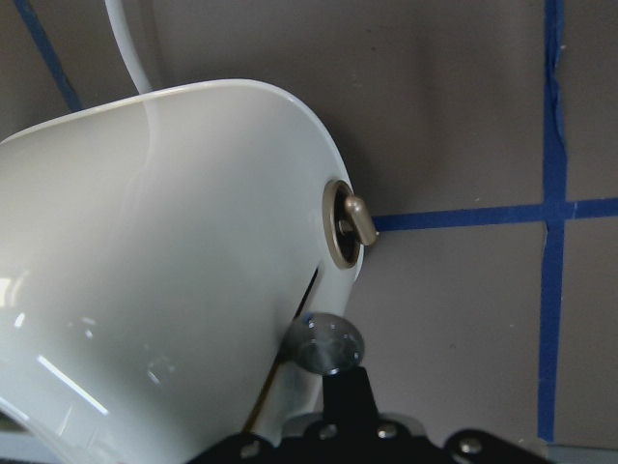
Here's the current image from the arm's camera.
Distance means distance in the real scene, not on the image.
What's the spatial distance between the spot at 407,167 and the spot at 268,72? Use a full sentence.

The Euclidean distance from the spot at 407,167 to the spot at 268,72 measures 8.1cm.

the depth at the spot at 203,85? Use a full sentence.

From the lens, the spot at 203,85 is about 20.3cm away.

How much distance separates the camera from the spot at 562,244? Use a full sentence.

The depth of the spot at 562,244 is 22.0cm.

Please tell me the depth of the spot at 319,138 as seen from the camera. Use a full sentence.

From the lens, the spot at 319,138 is about 19.9cm away.

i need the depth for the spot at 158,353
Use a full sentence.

The spot at 158,353 has a depth from the camera of 11.1cm.

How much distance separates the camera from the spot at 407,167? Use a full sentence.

The camera sees the spot at 407,167 at a depth of 22.0cm.

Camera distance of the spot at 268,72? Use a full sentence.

From the viewpoint of this photo, the spot at 268,72 is 21.1cm away.

